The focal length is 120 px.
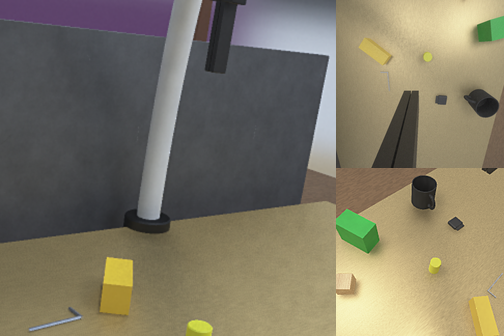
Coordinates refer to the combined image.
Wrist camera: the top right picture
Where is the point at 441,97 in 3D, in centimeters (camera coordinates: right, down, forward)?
(9.0, 5.4, 47.5)

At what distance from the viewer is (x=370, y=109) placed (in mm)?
512

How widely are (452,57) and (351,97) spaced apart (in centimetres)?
44.0

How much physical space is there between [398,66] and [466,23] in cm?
29.0

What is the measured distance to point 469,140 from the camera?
56.1 centimetres

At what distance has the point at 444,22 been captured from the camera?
400 millimetres

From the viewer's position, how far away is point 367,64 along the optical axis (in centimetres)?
45.1

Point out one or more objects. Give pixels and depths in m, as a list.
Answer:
- mug (485, 105): 0.482 m
- plug (441, 99): 0.479 m
- block (374, 51): 0.393 m
- hex key (388, 78): 0.463 m
- cylinder (427, 56): 0.391 m

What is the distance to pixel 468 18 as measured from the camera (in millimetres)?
395

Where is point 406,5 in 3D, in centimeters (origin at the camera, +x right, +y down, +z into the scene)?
(-4.5, -26.0, 38.7)

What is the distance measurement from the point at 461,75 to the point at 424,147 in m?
0.392

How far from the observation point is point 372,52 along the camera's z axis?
395mm

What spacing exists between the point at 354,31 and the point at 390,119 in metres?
0.373

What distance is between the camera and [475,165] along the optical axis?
0.613 meters

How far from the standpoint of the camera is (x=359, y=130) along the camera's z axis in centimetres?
54.8
